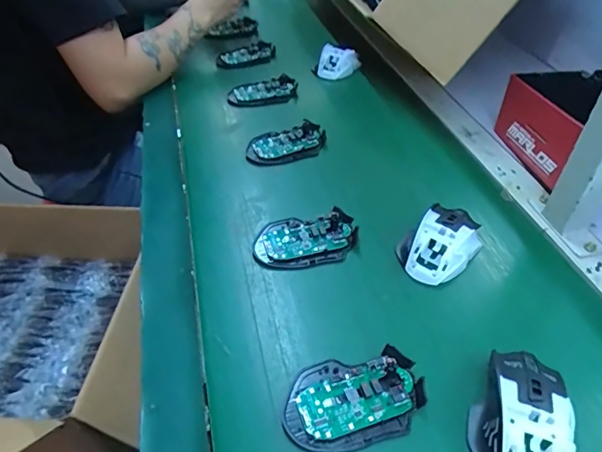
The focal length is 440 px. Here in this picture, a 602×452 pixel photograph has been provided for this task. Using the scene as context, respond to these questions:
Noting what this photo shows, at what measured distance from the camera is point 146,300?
0.448m

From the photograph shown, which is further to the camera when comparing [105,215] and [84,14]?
[105,215]

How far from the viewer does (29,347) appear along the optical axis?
0.729 m

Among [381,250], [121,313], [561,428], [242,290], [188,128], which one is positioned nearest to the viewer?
[561,428]

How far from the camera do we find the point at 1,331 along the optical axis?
0.764m

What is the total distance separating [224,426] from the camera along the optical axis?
1.186 ft

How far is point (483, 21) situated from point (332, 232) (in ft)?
1.089

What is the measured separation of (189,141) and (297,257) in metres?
0.286

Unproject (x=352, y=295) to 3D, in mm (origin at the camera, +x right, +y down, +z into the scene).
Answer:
(52, 69, 446)

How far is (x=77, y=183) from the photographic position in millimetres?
936

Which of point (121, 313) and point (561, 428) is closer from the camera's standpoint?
point (561, 428)

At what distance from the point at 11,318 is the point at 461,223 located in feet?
2.504

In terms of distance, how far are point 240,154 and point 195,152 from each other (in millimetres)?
66

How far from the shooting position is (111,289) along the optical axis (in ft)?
2.632

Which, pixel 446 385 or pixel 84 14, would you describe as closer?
pixel 446 385

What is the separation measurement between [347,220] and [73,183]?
692mm

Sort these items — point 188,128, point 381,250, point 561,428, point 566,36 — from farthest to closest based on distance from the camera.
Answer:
point 566,36 > point 188,128 > point 381,250 > point 561,428

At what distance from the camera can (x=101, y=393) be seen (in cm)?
51.9

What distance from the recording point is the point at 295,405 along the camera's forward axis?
361mm

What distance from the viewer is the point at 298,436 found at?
34.5cm

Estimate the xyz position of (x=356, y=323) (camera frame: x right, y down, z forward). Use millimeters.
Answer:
(52, 92, 420)

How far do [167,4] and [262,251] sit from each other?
79.0 centimetres

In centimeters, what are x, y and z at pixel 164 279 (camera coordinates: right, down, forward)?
(-14.3, 5.6, 46.6)
